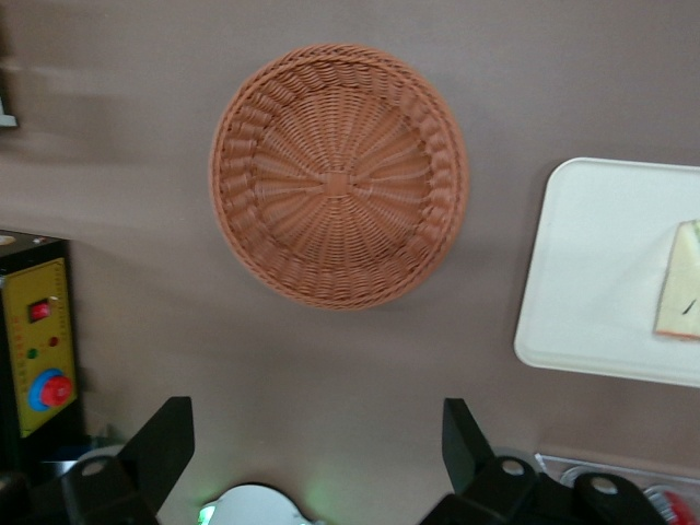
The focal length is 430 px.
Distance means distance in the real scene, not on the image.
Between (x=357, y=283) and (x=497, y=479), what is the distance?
0.429m

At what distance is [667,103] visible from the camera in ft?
1.500

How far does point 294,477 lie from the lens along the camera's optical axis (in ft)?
2.174

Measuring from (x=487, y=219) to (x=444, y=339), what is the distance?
0.551ft

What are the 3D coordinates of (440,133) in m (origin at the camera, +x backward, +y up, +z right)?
(-0.451, 0.143, 0.093)

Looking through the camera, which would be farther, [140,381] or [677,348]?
[140,381]

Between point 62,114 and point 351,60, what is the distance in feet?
1.287

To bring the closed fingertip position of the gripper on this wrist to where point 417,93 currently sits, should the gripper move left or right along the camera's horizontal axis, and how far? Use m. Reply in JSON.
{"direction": "right", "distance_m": 0.078}

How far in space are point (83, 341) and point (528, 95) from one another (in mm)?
700

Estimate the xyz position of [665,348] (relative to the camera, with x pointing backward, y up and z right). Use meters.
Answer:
(-0.531, -0.101, 0.394)

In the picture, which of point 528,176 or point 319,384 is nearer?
point 528,176

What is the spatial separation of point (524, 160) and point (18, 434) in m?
0.726

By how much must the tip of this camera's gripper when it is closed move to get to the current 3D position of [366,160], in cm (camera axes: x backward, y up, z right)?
(-33.5, 17.9, 2.9)

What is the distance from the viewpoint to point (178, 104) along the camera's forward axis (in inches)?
20.64

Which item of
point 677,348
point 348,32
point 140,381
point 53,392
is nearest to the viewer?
point 348,32

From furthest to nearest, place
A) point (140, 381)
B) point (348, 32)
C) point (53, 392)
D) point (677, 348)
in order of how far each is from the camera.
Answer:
point (140, 381), point (53, 392), point (677, 348), point (348, 32)

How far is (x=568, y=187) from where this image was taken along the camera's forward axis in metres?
0.492

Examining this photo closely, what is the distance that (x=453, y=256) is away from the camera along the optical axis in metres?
0.533

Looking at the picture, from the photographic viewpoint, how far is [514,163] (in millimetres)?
493

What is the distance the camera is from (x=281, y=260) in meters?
0.538

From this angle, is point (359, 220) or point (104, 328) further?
point (104, 328)

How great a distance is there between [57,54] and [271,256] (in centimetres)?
36.6

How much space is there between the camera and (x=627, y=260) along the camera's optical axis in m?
0.507

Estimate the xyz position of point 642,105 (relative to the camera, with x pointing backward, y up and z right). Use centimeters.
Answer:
(-46.1, 17.8, 31.6)

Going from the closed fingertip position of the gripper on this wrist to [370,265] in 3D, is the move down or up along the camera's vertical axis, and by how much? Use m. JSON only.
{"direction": "up", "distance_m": 0.056}

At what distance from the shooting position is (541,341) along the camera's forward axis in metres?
0.549

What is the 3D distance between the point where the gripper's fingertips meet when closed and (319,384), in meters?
0.462
